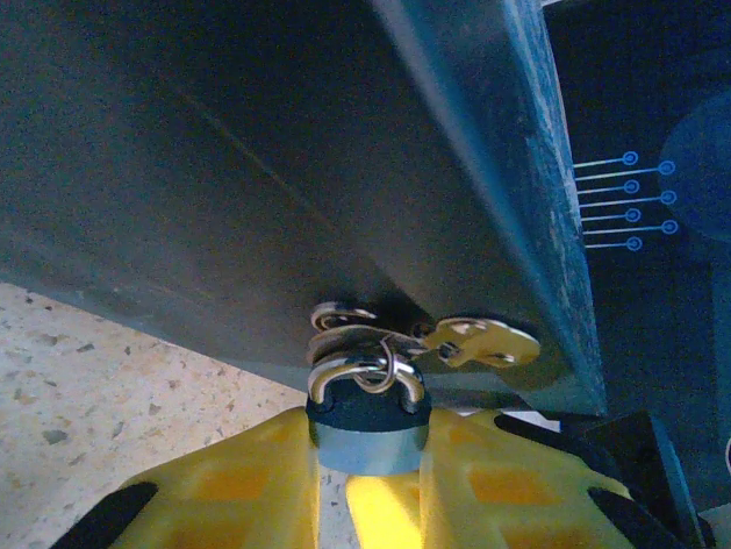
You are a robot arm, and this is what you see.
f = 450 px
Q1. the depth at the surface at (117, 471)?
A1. 0.099 m.

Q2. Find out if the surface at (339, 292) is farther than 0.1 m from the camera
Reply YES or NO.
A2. NO.

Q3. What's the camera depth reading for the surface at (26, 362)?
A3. 0.085 m.

